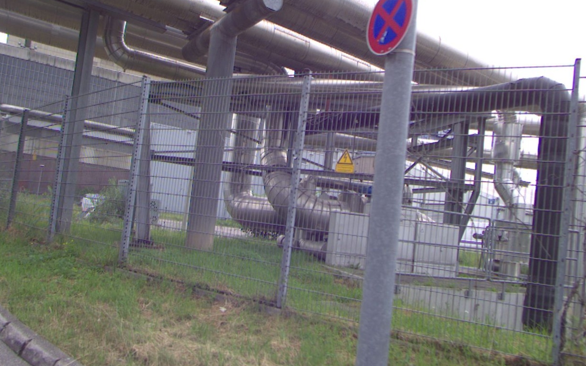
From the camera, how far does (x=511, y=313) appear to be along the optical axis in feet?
28.3

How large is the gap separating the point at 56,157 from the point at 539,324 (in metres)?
8.03

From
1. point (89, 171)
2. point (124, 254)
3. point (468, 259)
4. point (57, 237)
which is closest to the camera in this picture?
point (124, 254)

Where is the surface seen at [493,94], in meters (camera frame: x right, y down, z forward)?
(1.81, -0.77, 4.32)

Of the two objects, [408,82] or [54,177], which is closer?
[408,82]

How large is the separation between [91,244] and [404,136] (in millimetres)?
6430

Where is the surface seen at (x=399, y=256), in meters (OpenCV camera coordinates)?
(0.64, 0.43, 2.87)

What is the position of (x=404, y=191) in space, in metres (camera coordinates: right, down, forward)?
(0.68, 0.05, 2.91)

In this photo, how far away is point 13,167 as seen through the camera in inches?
395

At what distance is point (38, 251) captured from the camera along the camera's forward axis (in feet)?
25.0

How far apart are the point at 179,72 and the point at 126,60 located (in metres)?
1.23

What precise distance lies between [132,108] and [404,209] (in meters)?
4.76

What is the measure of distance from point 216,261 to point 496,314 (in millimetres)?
5091

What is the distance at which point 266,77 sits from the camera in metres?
5.39

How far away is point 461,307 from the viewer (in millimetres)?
8150

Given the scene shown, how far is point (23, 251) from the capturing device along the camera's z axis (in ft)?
24.6

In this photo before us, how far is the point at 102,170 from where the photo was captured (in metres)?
6.84

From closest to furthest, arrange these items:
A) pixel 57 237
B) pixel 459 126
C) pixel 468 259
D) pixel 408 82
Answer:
pixel 408 82 < pixel 57 237 < pixel 459 126 < pixel 468 259

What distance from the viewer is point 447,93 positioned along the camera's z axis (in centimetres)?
450

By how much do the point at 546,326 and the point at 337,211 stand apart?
4.39 m

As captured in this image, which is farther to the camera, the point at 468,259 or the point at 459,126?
the point at 468,259

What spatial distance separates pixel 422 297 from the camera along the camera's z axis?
7.83 m

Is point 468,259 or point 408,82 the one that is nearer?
point 408,82
